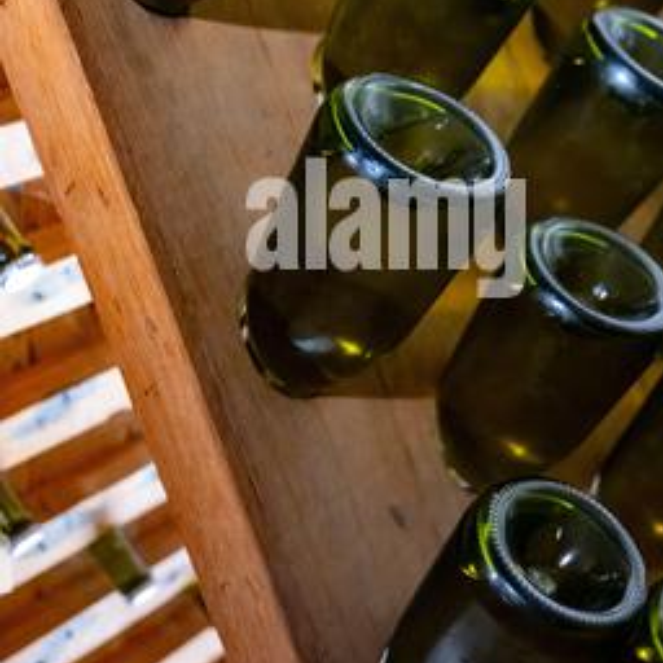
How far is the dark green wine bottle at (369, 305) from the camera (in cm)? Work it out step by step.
Edge pixels: (429, 86), (295, 397)
True span ≈ 15.1 cm
Apparent span = √((429 − 295)² + (397 − 86)²) = 339 px
Focal length ≈ 1360 px
Distance = focal length × true span / apparent span = 1360 × 15.1 / 339 = 60.6 cm
